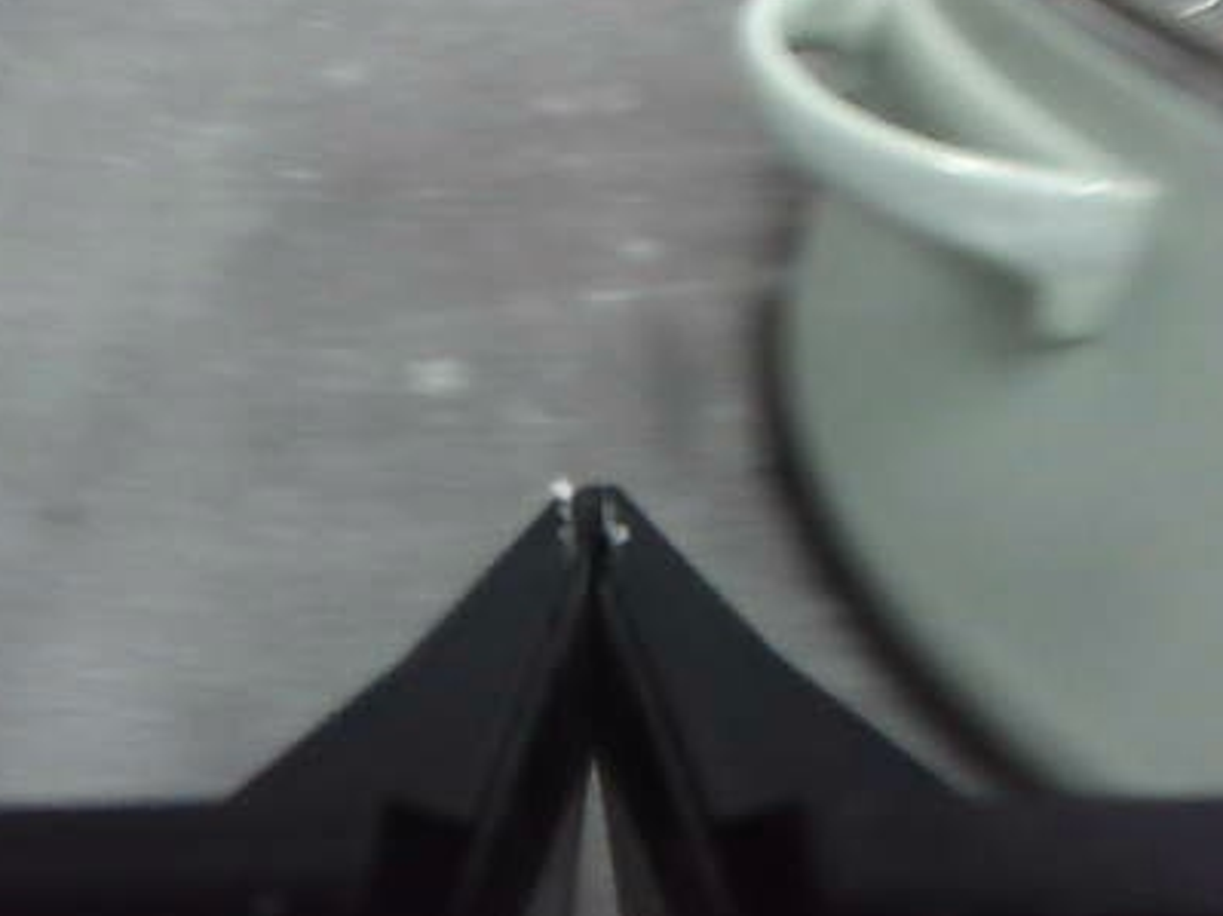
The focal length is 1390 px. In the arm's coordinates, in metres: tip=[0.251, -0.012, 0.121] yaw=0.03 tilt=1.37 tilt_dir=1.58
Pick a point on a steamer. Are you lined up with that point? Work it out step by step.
Steamer: at (1181, 405)
Where the gripper would land if lowered straight down: below the image
Offset right in the image ≈ 0.079 m
Offset up in the image ≈ 0.048 m
Image right, in the arm's axes = (cos(yaw), sin(yaw)) = (cos(0.03), sin(0.03)) = (1.000, 0.030)
Image up, in the arm's axes = (-sin(yaw), cos(yaw)) = (-0.030, 1.000)
Move = offset right × image right + offset up × image up = 0.079 × (1.000, 0.030) + 0.048 × (-0.030, 1.000) = (0.078, 0.050) m
Goal = tip + move = (0.251, -0.012) + (0.078, 0.050) = (0.329, 0.038) m
Length of the move = √(0.078² + 0.050²) = 0.093 m
Lined up (within 0.02 m)? 0.093 ≥ 0.02, so no
